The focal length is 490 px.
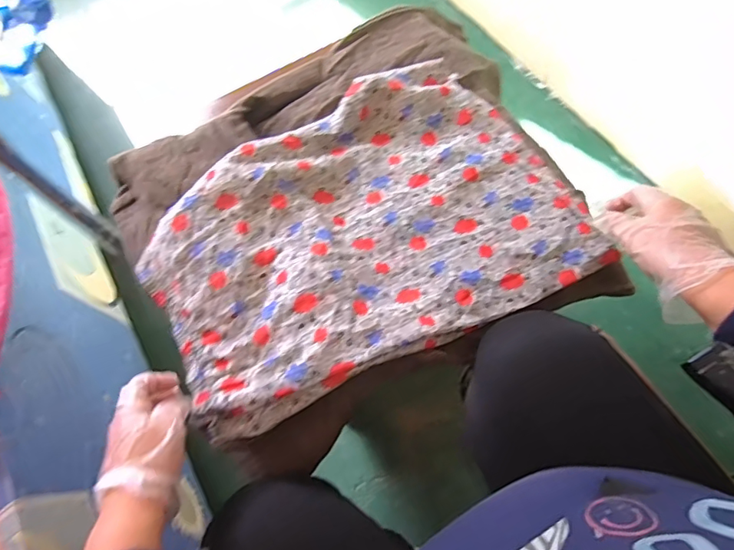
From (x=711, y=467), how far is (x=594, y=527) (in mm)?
222

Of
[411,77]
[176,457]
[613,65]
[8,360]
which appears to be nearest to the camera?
[176,457]

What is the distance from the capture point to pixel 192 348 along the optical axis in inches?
20.96

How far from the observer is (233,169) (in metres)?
0.581

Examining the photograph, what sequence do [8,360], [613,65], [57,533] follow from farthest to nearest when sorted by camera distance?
[613,65] → [8,360] → [57,533]

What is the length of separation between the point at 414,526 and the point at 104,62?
4.690 ft

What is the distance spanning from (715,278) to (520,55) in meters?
0.946

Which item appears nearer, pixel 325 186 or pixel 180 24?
pixel 325 186

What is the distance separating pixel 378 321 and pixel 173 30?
1.360 metres

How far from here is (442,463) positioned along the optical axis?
87.8 centimetres

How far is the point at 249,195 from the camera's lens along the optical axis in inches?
22.70

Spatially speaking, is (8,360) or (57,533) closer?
(57,533)

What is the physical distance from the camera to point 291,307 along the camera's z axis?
51.7 centimetres

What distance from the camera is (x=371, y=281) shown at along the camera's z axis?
0.559m

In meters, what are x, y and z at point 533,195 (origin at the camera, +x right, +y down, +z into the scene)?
(0.198, -0.095, 0.590)

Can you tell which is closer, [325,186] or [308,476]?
[308,476]

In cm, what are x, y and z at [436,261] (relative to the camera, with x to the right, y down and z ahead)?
(7.9, -1.6, 56.8)

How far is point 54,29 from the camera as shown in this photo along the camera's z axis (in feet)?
4.869

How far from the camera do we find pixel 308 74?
70.5cm

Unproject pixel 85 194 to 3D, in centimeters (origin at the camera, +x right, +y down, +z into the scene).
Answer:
(-61.7, -17.7, 106.9)

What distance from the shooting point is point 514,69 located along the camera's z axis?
47.46 inches

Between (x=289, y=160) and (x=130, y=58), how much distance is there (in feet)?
3.541

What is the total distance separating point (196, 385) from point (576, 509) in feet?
1.229
